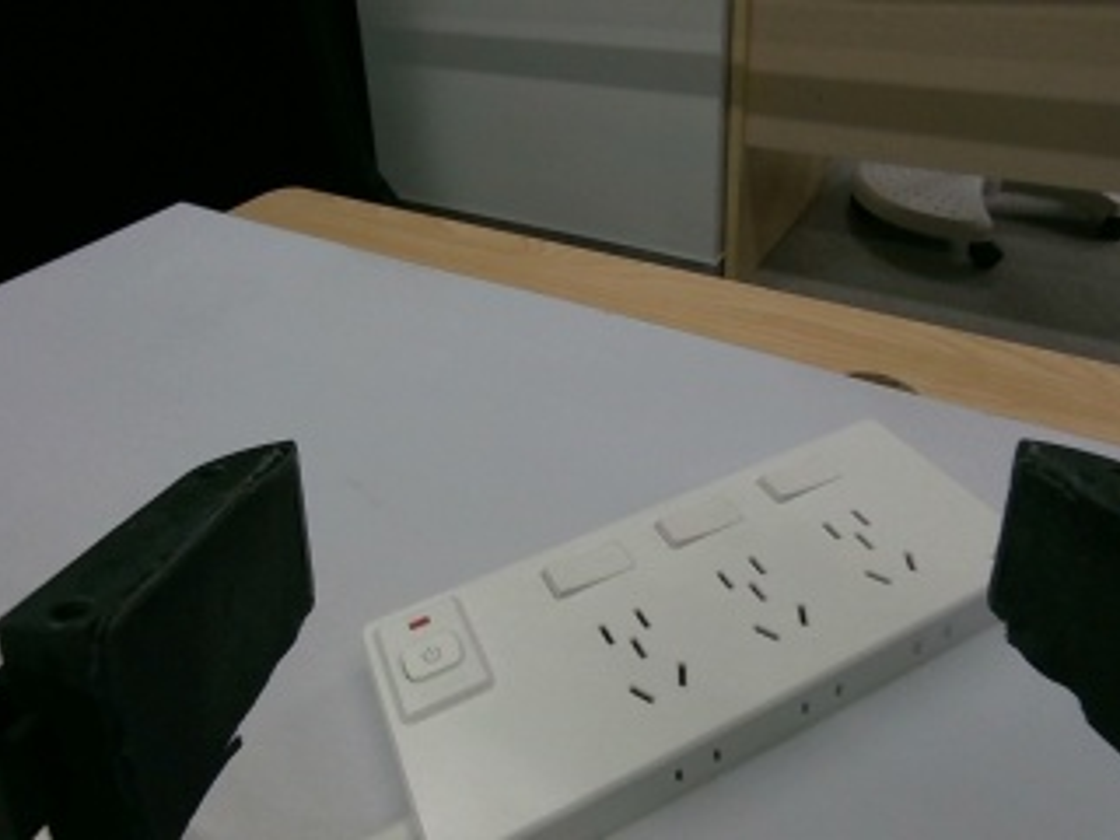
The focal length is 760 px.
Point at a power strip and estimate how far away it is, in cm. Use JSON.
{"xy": [684, 649], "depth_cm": 23.1}
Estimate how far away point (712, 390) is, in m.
0.37
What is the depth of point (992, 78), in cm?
119.7
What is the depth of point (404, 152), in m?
1.88
